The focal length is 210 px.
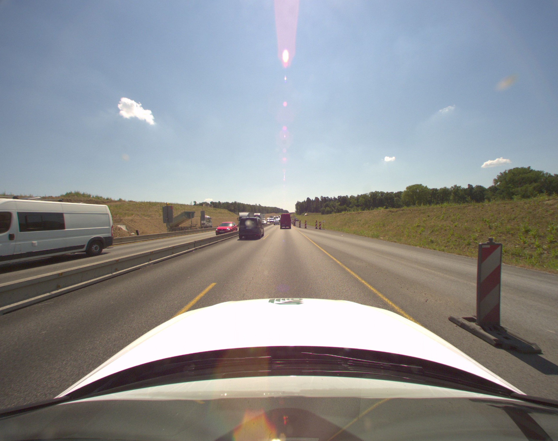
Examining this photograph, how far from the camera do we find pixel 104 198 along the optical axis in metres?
71.1

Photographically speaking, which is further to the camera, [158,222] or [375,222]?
[158,222]

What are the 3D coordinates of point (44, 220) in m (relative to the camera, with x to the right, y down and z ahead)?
(-8.95, 0.03, 7.83)

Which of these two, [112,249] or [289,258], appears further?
[112,249]

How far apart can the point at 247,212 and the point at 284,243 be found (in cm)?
3733

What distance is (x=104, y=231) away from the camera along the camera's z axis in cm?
1033

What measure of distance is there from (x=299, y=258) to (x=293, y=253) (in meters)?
1.36

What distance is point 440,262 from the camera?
716 centimetres

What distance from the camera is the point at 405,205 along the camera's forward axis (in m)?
26.0

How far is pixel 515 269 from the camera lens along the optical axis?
617cm

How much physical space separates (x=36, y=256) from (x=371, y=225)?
28.3m

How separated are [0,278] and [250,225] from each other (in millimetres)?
11617

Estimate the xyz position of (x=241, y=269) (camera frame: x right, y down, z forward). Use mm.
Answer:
(-1319, 1562, 6609)

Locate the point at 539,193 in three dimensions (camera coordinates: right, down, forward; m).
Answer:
(15.68, -1.54, 12.77)

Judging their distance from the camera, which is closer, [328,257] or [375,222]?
[328,257]

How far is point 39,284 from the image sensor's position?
4133mm

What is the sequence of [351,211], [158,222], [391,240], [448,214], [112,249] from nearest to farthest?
[112,249], [391,240], [448,214], [351,211], [158,222]

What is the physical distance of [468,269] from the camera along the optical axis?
6215mm

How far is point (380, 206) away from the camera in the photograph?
3221 centimetres

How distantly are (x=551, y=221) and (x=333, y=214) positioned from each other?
49561mm

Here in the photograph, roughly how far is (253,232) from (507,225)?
49.4 feet

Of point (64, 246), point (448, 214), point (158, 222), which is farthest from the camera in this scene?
point (158, 222)

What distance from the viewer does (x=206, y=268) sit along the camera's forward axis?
6.72 metres
